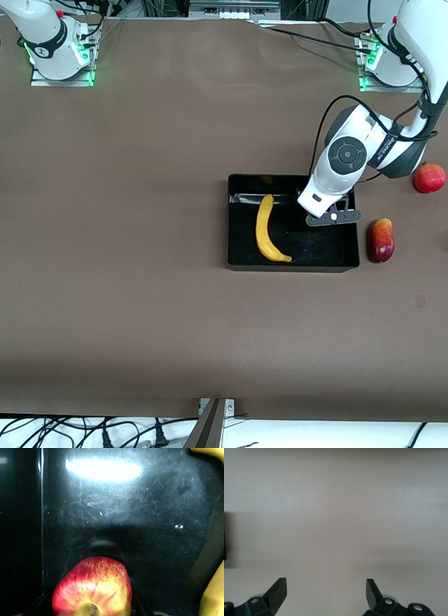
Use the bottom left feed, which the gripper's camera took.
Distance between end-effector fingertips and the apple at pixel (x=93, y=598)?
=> About 54 mm
